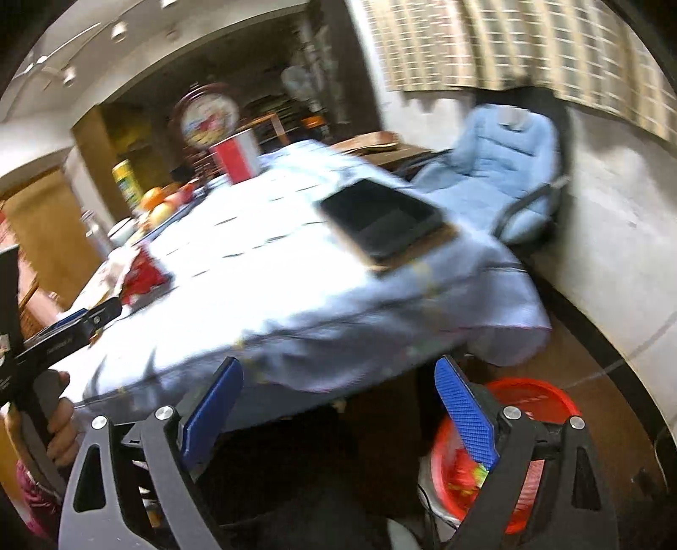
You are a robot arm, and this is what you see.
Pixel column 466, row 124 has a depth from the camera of 77.4 centimeters.
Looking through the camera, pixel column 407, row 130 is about 142.8 centimeters away.
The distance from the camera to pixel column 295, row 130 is 339.5 centimeters.
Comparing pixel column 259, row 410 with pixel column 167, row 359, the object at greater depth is pixel column 259, row 410.
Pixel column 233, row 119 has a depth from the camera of 66.6 centimeters.
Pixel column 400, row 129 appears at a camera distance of 150.1 centimeters.
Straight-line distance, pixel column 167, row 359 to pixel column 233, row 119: 80.0 centimeters.
